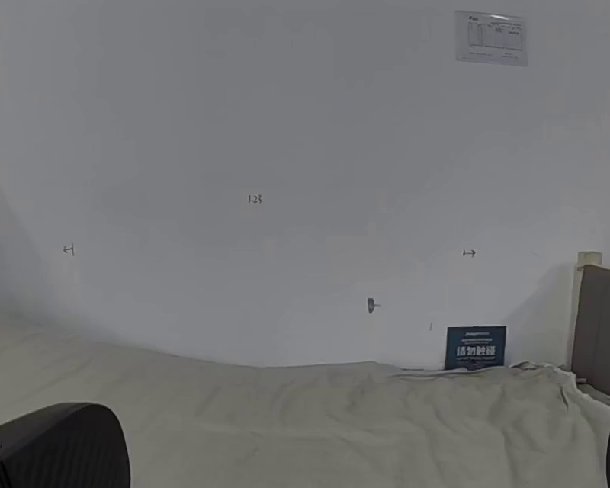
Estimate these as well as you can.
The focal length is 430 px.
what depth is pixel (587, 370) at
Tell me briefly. Somewhere near 91.2 centimeters.
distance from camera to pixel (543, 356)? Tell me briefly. 115.4 centimeters from the camera.
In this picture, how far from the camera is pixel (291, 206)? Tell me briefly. I'd estimate 121.2 centimeters.
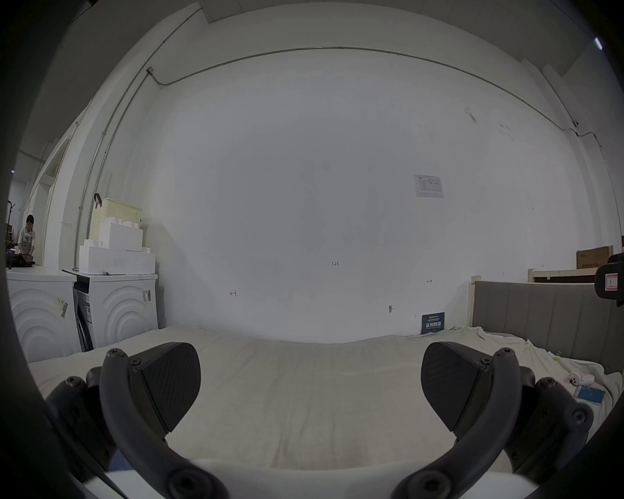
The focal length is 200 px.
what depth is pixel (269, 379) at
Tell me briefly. Somewhere near 63.1 centimeters.
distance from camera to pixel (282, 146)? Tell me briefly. 126.7 centimeters from the camera.
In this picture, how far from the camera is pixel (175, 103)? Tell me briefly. I'd estimate 142.1 centimeters.
